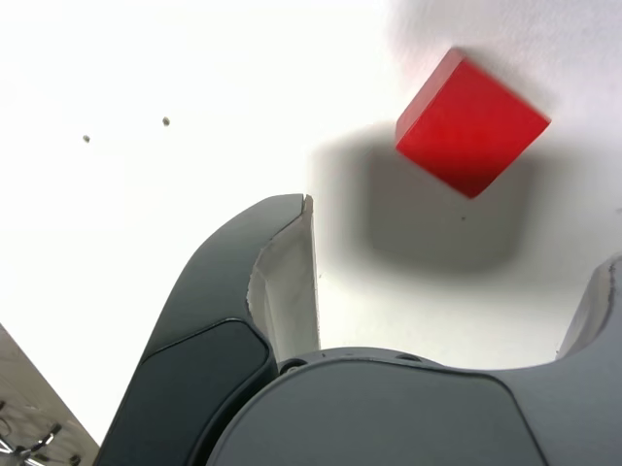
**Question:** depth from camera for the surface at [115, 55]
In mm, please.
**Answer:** About 198 millimetres.

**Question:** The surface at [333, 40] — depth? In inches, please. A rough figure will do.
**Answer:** About 7 inches.

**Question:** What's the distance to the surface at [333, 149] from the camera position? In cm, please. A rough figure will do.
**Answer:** About 20 centimetres.

